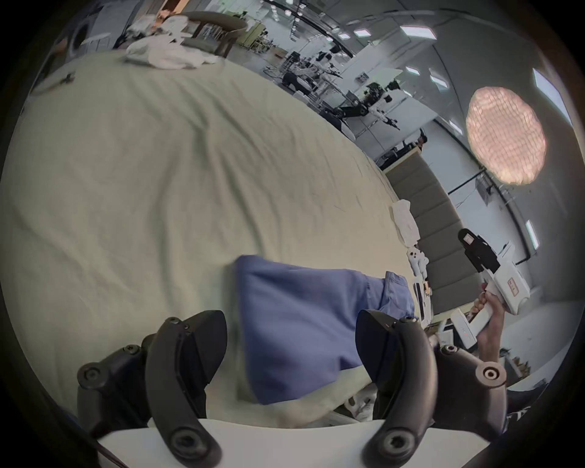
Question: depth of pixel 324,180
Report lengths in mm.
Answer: 410 mm

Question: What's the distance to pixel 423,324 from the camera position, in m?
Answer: 0.526 m

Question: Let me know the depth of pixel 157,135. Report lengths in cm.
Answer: 16.6 cm

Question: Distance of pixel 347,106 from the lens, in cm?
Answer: 217.7 cm

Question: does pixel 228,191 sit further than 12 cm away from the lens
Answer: yep

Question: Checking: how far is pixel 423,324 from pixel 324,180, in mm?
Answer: 706 mm

